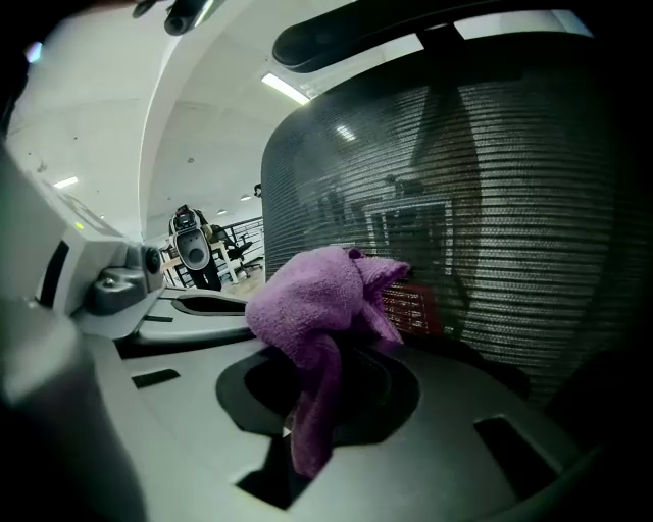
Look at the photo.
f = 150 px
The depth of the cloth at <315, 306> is 78 millimetres.
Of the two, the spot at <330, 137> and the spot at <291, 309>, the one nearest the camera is the spot at <291, 309>.
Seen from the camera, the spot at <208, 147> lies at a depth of 2779 millimetres.
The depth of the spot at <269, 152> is 178 millimetres.
